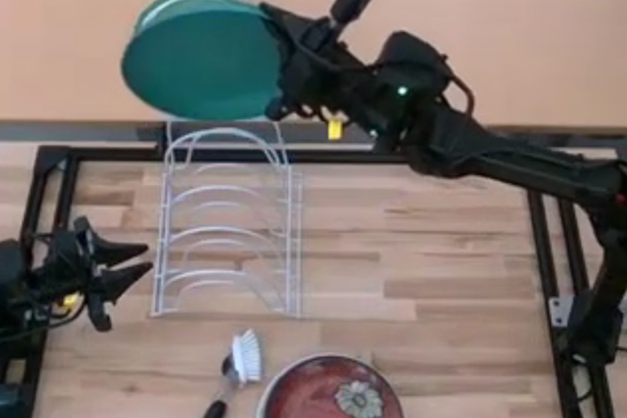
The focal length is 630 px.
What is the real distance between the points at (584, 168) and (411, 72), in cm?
22.0
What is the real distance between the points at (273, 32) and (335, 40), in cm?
7.4
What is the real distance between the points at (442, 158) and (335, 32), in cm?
18.2
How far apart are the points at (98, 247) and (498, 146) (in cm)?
56.3
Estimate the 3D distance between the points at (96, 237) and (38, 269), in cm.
9.0
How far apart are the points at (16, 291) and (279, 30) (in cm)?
47.9
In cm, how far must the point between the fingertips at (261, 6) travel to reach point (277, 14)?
2.8
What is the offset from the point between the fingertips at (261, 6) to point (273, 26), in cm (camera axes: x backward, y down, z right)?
0.7, 2.6, 1.4
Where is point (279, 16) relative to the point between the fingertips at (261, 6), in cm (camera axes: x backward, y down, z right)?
1.6, 1.7, 2.1
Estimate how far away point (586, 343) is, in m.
0.93
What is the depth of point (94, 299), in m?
0.85
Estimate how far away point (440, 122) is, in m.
0.70
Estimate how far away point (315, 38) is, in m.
0.70
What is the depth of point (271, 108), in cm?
75.2
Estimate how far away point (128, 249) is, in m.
0.93
